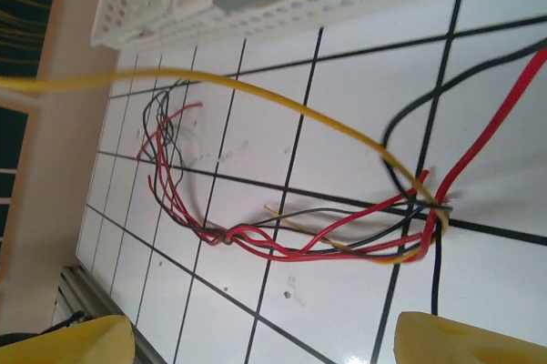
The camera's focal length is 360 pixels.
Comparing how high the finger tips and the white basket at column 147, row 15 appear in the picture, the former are lower.
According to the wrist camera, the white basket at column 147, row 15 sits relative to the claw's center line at 79 millimeters up.
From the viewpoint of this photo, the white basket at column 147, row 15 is 329 millimeters away.
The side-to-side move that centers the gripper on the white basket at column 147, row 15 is 103 millimeters left.
